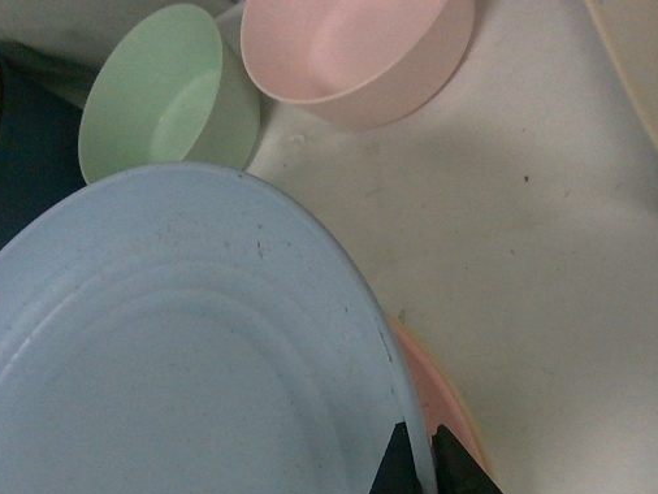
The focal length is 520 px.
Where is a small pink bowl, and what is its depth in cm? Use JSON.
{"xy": [350, 51], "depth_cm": 27.0}
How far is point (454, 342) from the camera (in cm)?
21.8
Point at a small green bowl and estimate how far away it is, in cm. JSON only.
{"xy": [167, 96], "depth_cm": 33.1}
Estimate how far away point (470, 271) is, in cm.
22.1
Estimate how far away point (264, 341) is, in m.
0.149
